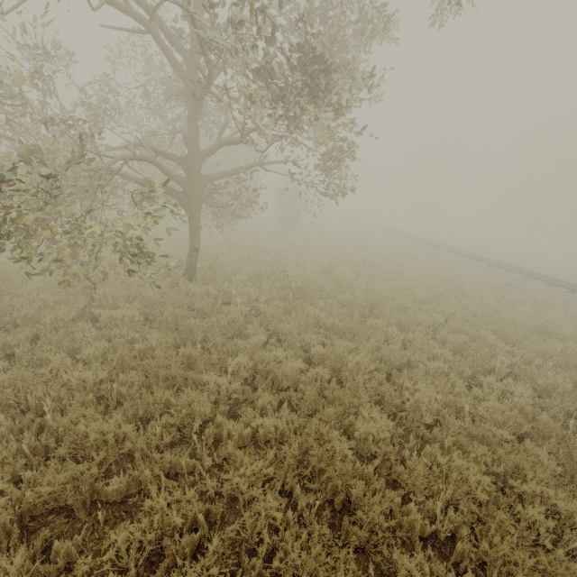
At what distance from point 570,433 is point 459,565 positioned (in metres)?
4.05

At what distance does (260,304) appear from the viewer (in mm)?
8500

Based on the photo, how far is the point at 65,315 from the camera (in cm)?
627

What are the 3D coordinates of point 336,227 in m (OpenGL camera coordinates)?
(5.01, 6.32, -29.98)

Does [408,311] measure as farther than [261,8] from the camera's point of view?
Yes

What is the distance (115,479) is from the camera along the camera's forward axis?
336cm

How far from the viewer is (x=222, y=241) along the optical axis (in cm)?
1562

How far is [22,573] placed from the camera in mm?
2582

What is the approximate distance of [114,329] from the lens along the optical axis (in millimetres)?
6055

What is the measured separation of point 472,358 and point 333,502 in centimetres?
520

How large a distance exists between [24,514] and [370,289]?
36.6ft

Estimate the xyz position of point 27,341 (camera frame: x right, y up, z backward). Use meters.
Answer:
(-4.99, -1.01, -5.51)

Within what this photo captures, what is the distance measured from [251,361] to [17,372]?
12.2ft

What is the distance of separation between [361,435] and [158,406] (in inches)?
127

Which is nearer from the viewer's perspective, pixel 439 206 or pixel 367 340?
pixel 367 340

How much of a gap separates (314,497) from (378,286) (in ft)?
30.0

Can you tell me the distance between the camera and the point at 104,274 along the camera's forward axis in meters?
6.60

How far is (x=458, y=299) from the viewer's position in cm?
1208

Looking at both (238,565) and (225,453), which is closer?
(238,565)

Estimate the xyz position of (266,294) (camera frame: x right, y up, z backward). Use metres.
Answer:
(-0.68, -0.18, -8.87)

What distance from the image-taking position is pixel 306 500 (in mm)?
3551

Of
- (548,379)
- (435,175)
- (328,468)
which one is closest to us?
(328,468)

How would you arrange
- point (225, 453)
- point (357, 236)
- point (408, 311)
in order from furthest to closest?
1. point (357, 236)
2. point (408, 311)
3. point (225, 453)
